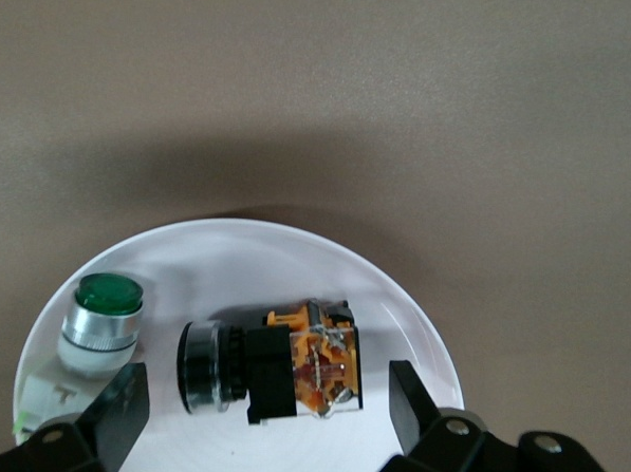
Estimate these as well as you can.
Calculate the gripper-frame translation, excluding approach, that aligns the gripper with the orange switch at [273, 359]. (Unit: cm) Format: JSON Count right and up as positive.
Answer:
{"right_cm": 0.3, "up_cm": 1.0}
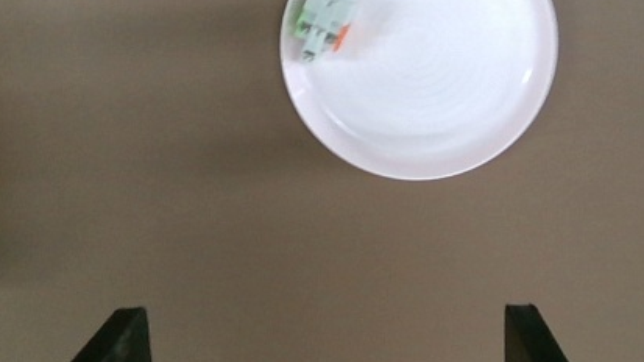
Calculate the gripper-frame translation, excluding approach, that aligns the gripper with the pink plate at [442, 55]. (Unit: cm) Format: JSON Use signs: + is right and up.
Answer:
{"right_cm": 6.6, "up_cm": 5.9}
